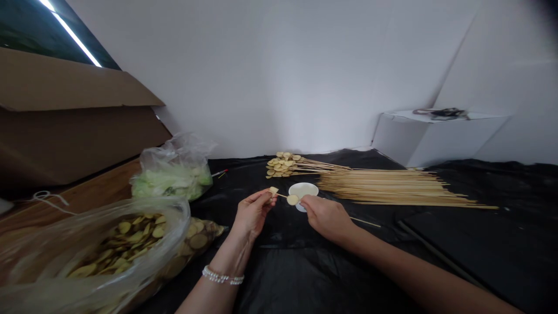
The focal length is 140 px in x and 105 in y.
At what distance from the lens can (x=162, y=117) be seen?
1.841 ft

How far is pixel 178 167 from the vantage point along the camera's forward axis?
1.356ft

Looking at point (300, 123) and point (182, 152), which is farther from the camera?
point (300, 123)

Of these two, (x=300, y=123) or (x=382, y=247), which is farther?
(x=300, y=123)

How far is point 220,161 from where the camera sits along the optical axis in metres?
0.727

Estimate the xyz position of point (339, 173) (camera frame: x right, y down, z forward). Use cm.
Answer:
(20.0, 6.8, 49.3)

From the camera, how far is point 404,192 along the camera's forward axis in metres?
0.378

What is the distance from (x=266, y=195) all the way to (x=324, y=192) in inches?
8.07

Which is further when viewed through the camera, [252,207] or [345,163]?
[345,163]

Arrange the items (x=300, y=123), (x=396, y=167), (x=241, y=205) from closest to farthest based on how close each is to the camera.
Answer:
1. (x=241, y=205)
2. (x=396, y=167)
3. (x=300, y=123)

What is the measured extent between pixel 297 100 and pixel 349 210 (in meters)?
0.641

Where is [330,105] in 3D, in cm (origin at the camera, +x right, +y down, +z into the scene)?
(22.8, -34.2, 66.0)

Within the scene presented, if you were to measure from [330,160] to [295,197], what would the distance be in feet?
1.174

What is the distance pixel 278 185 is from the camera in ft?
1.600

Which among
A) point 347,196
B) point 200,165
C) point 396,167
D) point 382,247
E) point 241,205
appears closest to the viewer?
point 382,247

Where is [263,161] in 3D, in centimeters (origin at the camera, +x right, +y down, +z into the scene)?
(-10.5, 1.7, 70.9)

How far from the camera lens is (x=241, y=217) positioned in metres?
0.259

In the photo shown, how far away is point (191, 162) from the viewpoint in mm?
427

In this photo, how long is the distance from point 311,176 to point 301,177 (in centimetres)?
3.9

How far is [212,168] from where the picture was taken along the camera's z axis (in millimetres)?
659

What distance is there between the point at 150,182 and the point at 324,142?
692 mm

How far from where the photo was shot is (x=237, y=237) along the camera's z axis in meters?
0.233

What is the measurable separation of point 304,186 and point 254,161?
0.413 metres
